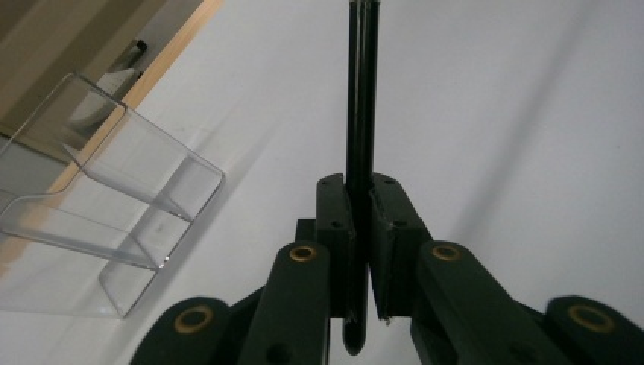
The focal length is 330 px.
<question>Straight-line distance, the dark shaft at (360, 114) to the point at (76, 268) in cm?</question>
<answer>20.1</answer>
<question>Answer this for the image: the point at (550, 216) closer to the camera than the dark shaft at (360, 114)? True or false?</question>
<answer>false</answer>
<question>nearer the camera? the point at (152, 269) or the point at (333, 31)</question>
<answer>point at (152, 269)</answer>
